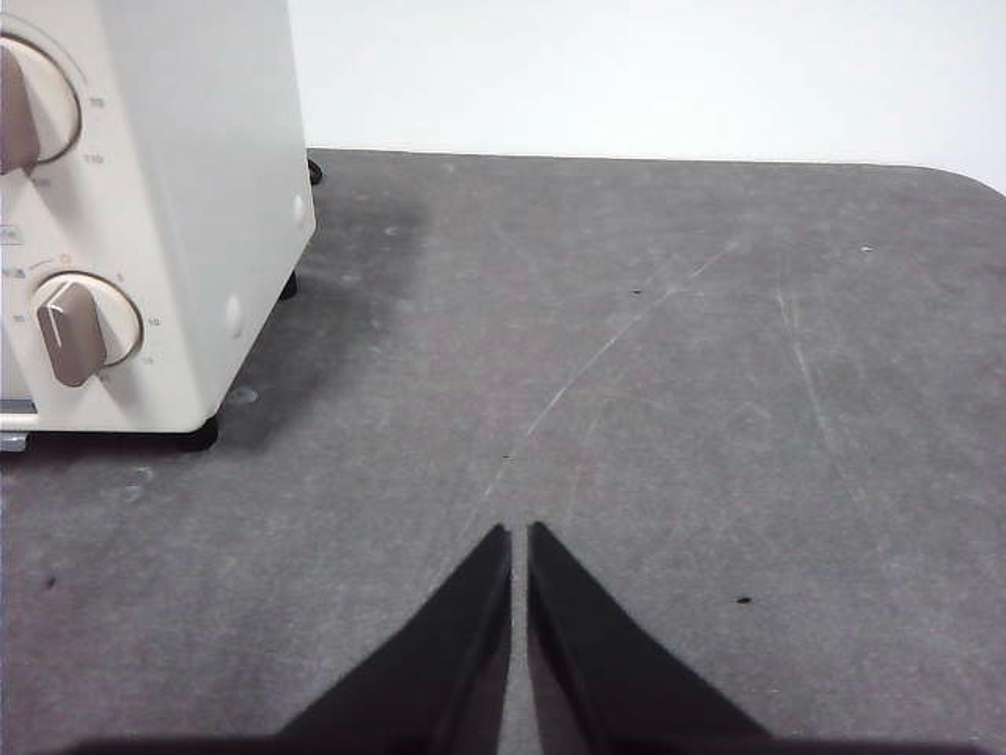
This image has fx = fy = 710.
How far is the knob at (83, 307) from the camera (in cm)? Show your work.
Real size ≈ 3.4 cm
Opposite edges: (72, 274), (103, 367)
Size in pixels = √((103 - 72)² + (367 - 274)²) = 98 px
Distance from the camera = focal length · real size / size in pixels = 710 · 3.4 / 98 = 24.6 cm
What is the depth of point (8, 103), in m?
0.199
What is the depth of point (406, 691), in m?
0.072
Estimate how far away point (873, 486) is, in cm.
31.3
